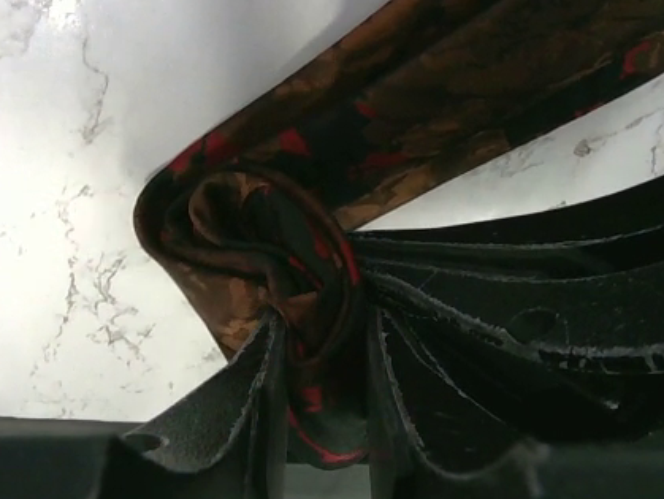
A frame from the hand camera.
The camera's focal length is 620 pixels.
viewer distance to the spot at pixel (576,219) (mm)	127
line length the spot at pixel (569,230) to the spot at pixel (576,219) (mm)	4
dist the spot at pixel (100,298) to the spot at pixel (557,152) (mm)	152
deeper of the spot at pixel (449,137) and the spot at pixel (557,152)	spot at pixel (557,152)
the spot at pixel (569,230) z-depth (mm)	125
